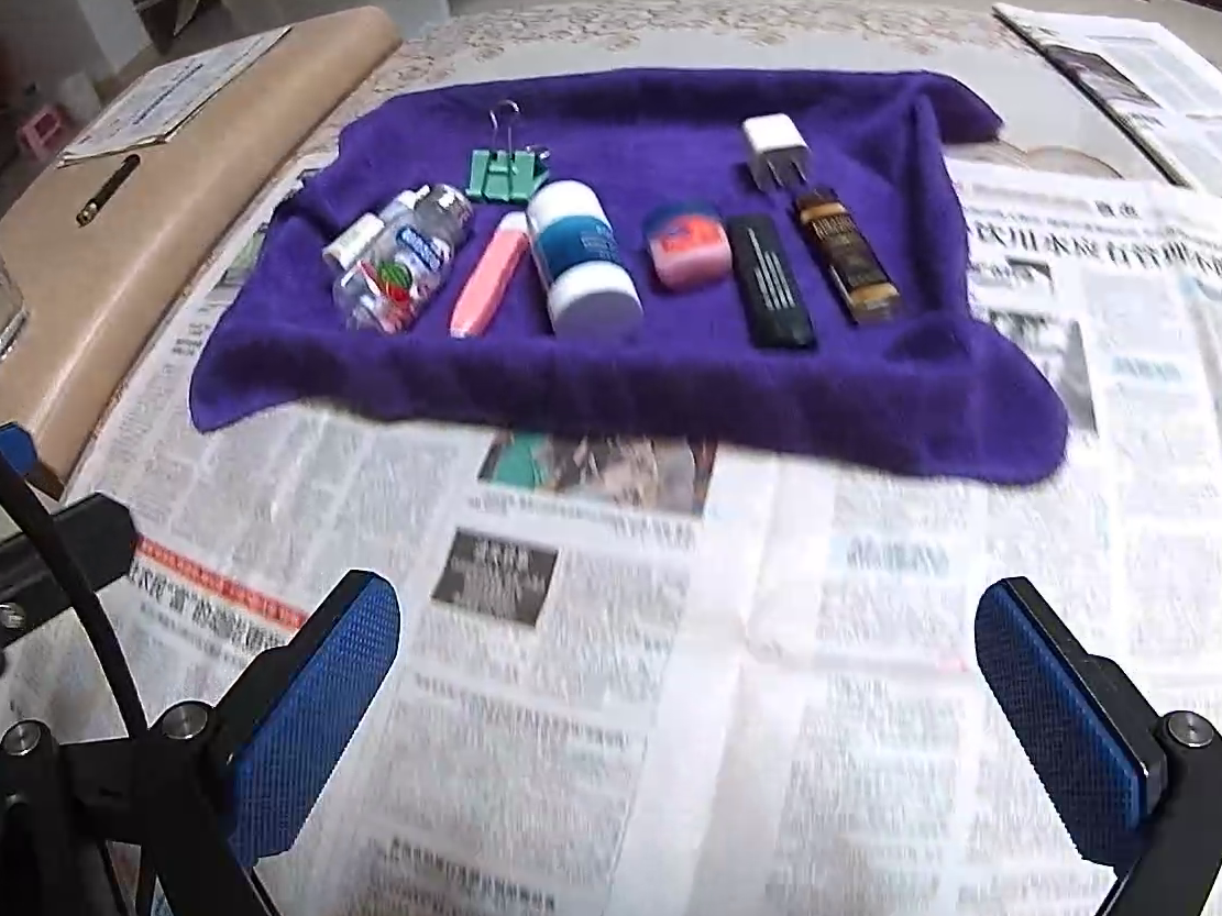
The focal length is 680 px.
Between the small pink jar and the green binder clip, the more distant from the lens is the green binder clip.
Between the brown bar @ 845,255 and the purple towel, the lens is nearest to the purple towel.
From where the picture was taken, the white charger is about 31 cm away.
A string stretched from the small pink jar @ 684,243 to the black bar @ 770,283 would measure 4 cm.
